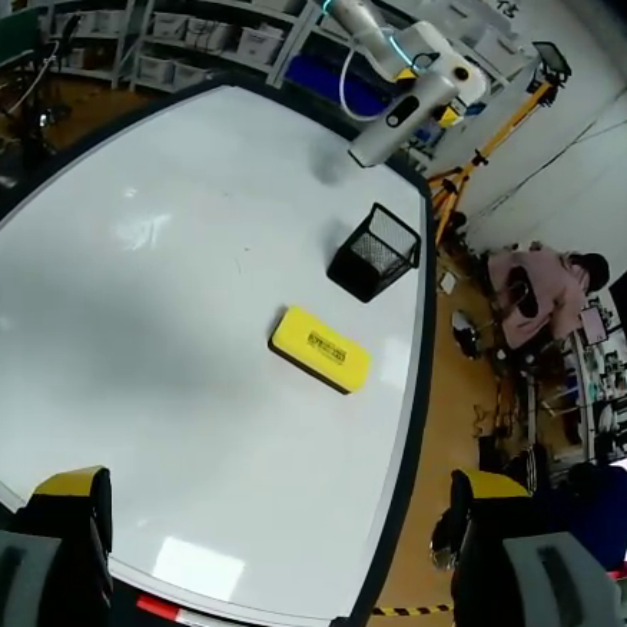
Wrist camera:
[request] real length of the yellow eraser at x=304, y=339 (cm)? Leave out the unit.
[reply] 11.0
